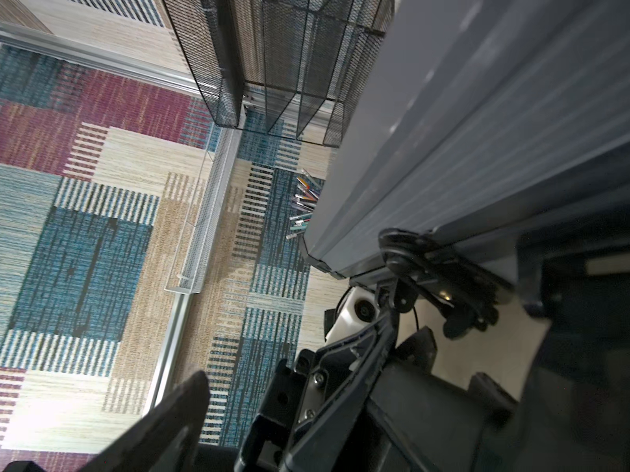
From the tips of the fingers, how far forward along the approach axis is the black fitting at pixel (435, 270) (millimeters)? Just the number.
37
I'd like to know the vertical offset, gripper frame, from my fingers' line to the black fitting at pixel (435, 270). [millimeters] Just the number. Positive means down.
-21
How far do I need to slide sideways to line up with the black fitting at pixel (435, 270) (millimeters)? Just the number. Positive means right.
42
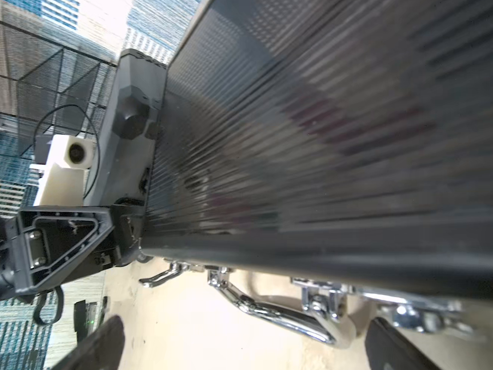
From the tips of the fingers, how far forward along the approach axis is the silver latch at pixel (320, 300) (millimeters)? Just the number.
18
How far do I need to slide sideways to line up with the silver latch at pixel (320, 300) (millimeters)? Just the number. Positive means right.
32
